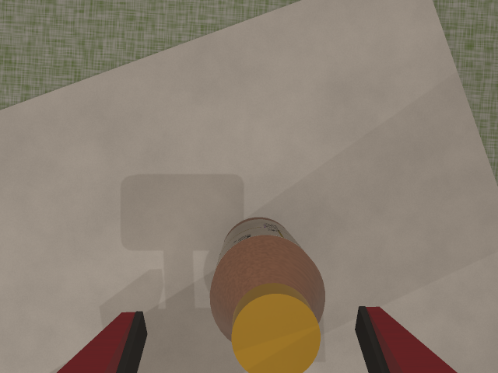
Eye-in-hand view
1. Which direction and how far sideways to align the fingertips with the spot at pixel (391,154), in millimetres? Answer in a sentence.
In the left-right direction, the spot at pixel (391,154) is displaced from the claw by 103 mm right.
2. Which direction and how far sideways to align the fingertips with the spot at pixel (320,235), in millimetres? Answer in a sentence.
In the left-right direction, the spot at pixel (320,235) is displaced from the claw by 51 mm right.
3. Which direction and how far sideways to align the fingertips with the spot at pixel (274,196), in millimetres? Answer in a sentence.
In the left-right direction, the spot at pixel (274,196) is displaced from the claw by 19 mm right.
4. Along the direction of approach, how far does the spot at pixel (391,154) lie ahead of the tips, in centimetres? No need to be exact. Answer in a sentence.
The along-axis distance from the fingertips to the spot at pixel (391,154) works out to 15 cm.
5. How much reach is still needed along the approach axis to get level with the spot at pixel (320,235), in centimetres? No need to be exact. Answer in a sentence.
The forward offset of the spot at pixel (320,235) from the gripper's fingertips along the approach axis is 12 cm.
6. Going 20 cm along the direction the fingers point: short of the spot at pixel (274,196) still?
no
